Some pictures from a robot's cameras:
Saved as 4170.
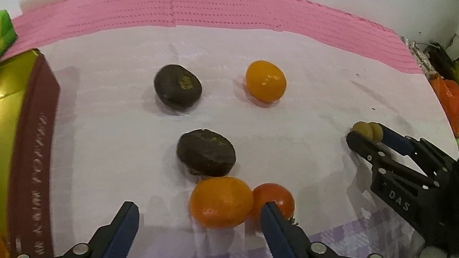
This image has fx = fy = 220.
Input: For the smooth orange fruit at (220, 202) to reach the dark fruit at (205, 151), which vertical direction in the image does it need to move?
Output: Up
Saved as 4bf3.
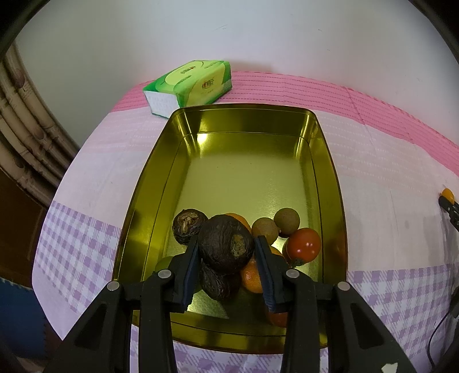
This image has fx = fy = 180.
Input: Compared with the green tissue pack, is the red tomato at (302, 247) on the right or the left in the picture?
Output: Right
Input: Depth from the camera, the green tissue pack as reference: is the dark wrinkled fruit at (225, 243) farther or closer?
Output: Closer
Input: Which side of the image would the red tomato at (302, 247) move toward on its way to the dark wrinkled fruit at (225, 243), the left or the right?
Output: Left
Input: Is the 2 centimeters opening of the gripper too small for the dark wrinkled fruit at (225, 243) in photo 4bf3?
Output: Yes
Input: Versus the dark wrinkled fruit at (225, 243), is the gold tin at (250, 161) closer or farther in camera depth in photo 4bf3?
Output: Farther
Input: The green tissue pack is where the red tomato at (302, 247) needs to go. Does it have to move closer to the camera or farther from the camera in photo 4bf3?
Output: Farther
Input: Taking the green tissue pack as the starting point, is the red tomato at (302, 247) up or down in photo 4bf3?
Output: Down
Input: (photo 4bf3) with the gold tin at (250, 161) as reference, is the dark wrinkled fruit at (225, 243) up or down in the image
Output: Down
